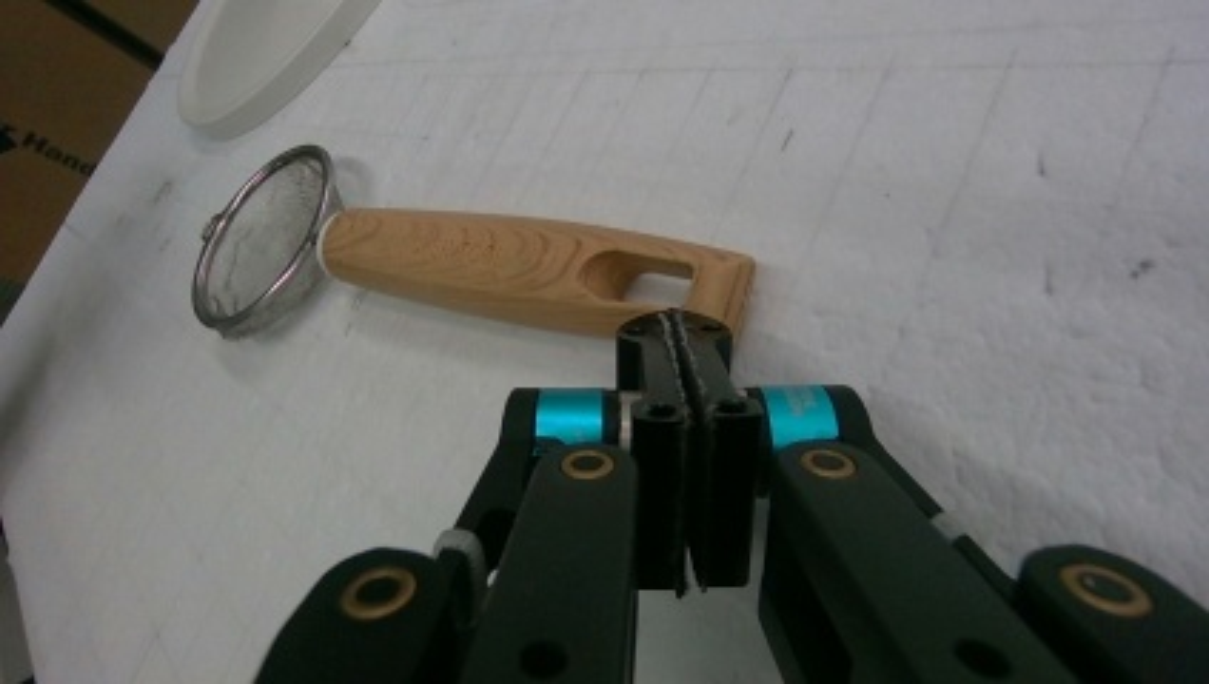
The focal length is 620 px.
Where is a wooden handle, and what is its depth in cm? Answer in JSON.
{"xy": [534, 272], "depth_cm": 12.5}
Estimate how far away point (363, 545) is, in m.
0.14
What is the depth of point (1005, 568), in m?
0.07
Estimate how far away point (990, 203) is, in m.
0.09
